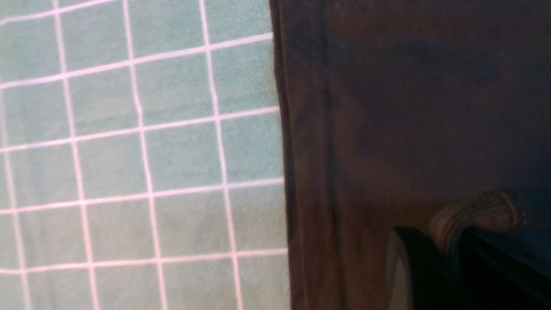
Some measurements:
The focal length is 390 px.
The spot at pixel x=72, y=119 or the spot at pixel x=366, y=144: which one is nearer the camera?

spot at pixel x=366, y=144

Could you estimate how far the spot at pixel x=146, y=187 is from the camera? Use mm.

229

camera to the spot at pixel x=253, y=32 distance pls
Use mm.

208

